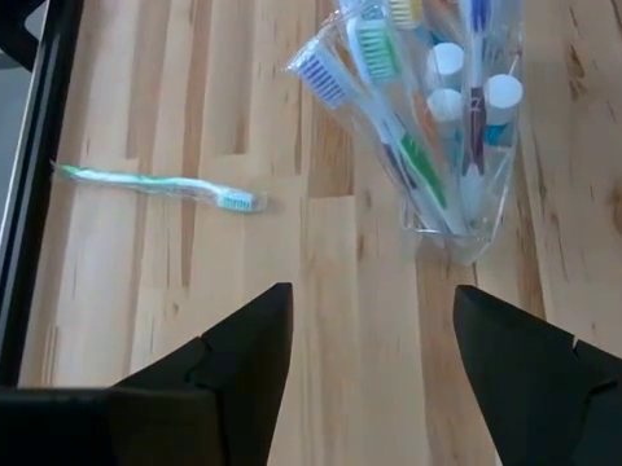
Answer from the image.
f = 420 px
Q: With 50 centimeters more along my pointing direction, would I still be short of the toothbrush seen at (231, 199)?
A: nope
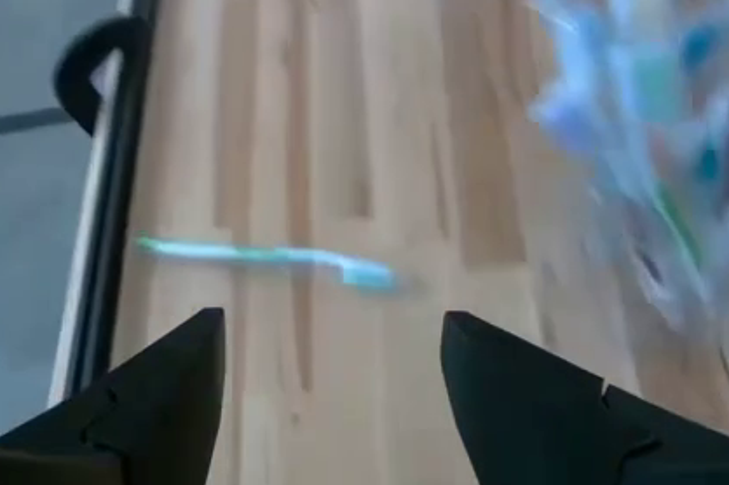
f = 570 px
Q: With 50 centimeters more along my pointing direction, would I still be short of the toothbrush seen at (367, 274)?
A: nope
